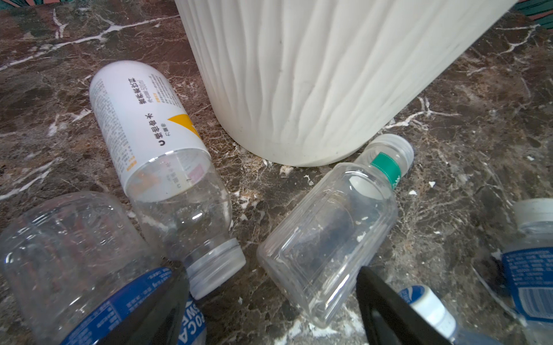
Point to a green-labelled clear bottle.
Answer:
(329,227)

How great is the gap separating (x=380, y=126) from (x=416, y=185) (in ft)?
0.29

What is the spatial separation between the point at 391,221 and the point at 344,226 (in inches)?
1.45

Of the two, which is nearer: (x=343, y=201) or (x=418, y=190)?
(x=343, y=201)

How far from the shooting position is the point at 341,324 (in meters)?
0.15

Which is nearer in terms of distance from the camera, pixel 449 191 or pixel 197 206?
pixel 197 206

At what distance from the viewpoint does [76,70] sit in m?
0.24

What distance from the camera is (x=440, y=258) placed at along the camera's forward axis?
0.18 meters

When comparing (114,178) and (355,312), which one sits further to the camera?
(114,178)

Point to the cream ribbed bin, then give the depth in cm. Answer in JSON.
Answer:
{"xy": [329, 75], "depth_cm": 10.3}

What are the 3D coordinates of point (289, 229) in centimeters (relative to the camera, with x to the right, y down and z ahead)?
(1.2, 3.9, 12.8)

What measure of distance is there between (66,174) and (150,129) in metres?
0.13

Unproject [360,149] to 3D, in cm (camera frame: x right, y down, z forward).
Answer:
(10.5, -1.9, 22.7)

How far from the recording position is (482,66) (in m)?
0.31

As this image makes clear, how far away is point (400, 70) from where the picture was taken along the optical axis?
102 mm

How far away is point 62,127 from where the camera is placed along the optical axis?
0.683 ft

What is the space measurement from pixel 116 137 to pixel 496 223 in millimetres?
356

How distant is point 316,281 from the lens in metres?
0.12

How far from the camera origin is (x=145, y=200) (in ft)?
0.43
